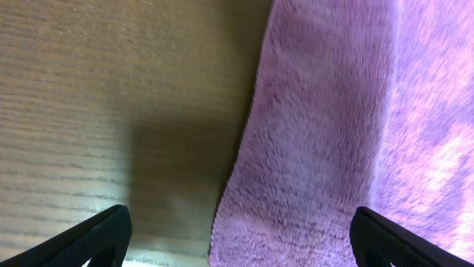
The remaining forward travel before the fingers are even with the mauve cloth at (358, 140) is 5.5 cm.
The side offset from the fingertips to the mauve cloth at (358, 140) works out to 7.1 cm to the right.
